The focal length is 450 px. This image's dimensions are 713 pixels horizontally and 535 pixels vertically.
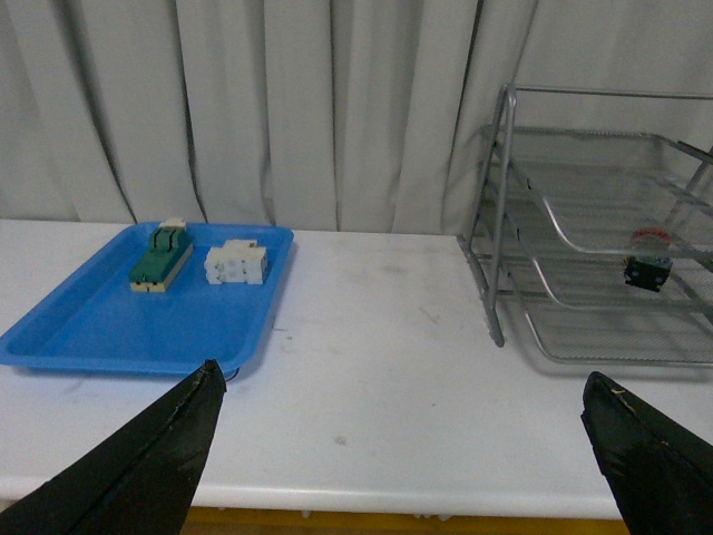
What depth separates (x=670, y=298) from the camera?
1.888 ft

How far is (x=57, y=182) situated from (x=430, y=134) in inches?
23.84

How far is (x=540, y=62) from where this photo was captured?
593 millimetres

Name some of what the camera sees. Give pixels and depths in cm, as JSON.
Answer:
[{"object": "green-and-cream block", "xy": [159, 253], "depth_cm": 60.9}, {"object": "white terminal block", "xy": [236, 262], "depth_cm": 59.4}]

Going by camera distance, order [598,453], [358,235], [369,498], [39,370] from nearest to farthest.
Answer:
[598,453]
[369,498]
[39,370]
[358,235]

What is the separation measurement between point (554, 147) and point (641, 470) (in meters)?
0.649

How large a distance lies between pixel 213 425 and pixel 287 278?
538mm

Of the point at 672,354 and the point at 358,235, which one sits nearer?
the point at 672,354

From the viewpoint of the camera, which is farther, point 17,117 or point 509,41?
point 17,117

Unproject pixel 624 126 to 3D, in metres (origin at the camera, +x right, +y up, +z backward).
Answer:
(0.385, 0.212, -0.633)

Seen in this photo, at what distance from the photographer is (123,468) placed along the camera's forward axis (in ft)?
0.220

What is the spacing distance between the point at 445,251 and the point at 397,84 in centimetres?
26.1

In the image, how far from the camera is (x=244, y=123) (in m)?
0.644

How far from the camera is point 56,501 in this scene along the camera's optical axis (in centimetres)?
6.1

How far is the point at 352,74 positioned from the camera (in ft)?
1.965

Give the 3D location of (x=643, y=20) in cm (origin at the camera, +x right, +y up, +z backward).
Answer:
(36.7, 32.4, -56.3)

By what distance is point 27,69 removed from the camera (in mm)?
607

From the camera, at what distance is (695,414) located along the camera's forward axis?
43.6 centimetres
